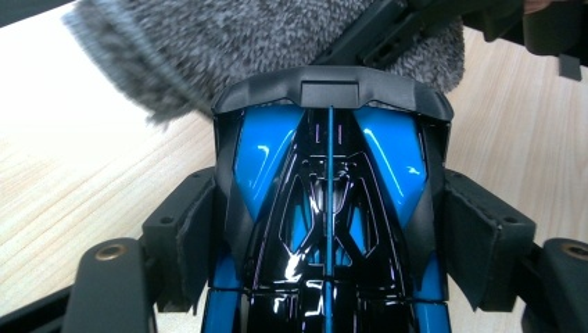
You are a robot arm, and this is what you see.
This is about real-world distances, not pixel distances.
* **d(the point at (307, 52), the point at (28, 115)):** 24.9 centimeters
* **depth to the point at (36, 75):** 26.5 centimeters
* **nearer to lens (the point at (20, 278) / the point at (587, 139)):** The point at (20, 278)
* **the point at (76, 244) distance from viewpoint:** 18.0 centimeters
* **distance to the point at (28, 115) minus distance to the point at (348, 208):** 16.0 centimeters
